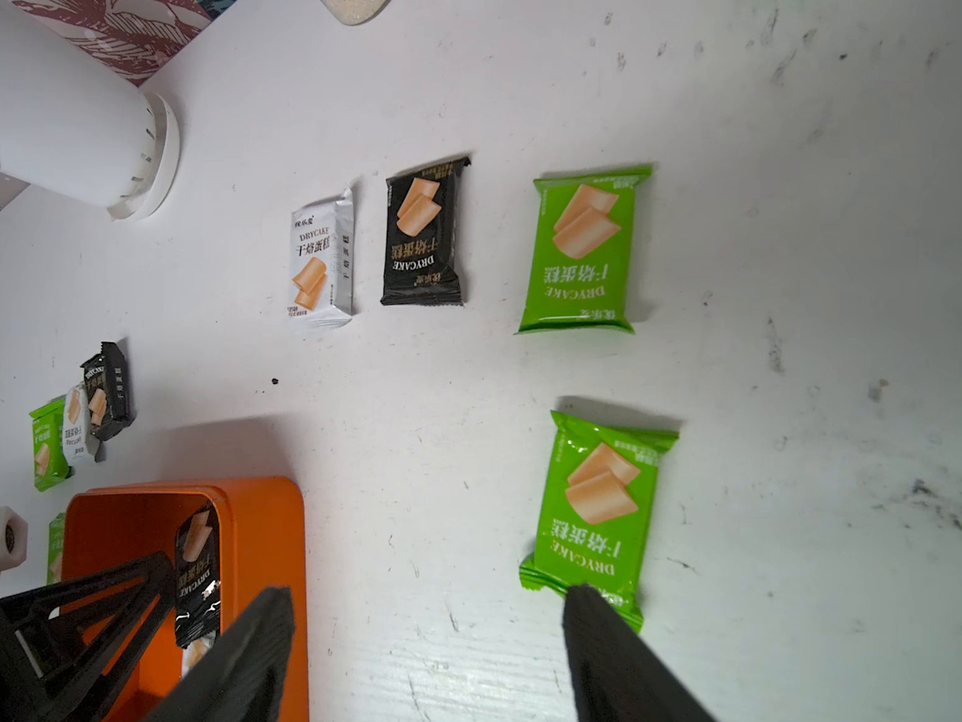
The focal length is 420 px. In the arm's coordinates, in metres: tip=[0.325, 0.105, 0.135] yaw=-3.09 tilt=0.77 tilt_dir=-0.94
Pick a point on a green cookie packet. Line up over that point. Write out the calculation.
Green cookie packet: pixel (597, 509)
Where the gripper would land: (540, 524)
Offset right in the image: about 0.025 m
Offset up in the image: about 0.009 m
Image right, in the arm's axes = (cos(yaw), sin(yaw)) = (cos(-3.09), sin(-3.09)) = (-0.999, -0.052)
Image up, in the arm's axes = (-sin(yaw), cos(yaw)) = (0.052, -0.999)
Move = offset right * image right + offset up * image up = 0.025 * (-0.999, -0.052) + 0.009 * (0.052, -0.999) = (-0.025, -0.010) m
New position = tip + move = (0.325, 0.105) + (-0.025, -0.010) = (0.300, 0.095) m
Length of the move = sqrt((-0.025)^2 + (-0.010)^2) = 0.027 m
Already lined up (within 0.02 m)? 0.027 >= 0.02, so no
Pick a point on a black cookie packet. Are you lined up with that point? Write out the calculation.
Black cookie packet: pixel (198, 573)
Where the gripper would land: (540, 524)
Offset right in the image: about -0.213 m
Offset up in the image: about -0.044 m
Image right, in the arm's axes = (cos(yaw), sin(yaw)) = (cos(-3.09), sin(-3.09)) = (-0.999, -0.052)
Image up, in the arm's axes = (-sin(yaw), cos(yaw)) = (0.052, -0.999)
Move = offset right * image right + offset up * image up = -0.213 * (-0.999, -0.052) + (-0.044) * (0.052, -0.999) = (0.210, 0.055) m
New position = tip + move = (0.325, 0.105) + (0.210, 0.055) = (0.535, 0.160) m
Length of the move = sqrt(0.210^2 + 0.055^2) = 0.217 m
Lined up (within 0.02 m)? 0.217 >= 0.02, so no
